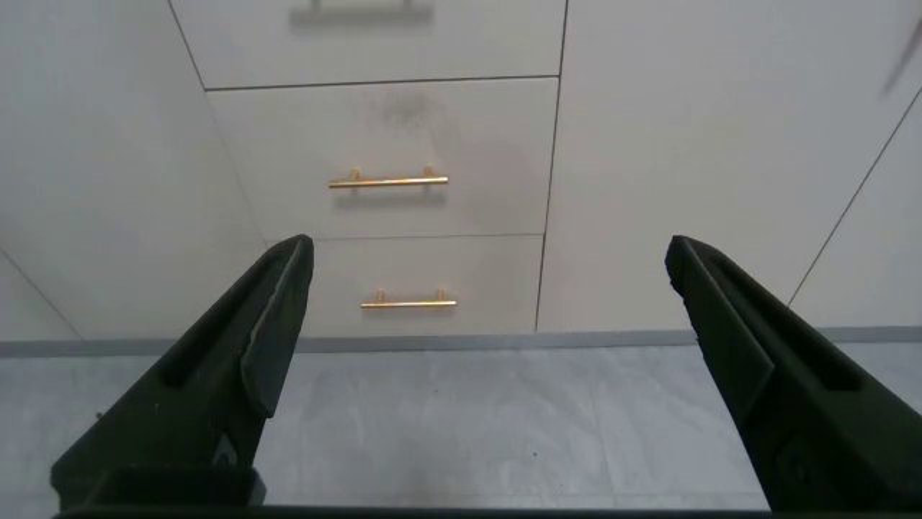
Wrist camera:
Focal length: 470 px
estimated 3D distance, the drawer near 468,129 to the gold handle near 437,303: 30.7 cm
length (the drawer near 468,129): 40.7 cm
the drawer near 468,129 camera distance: 57.9 cm
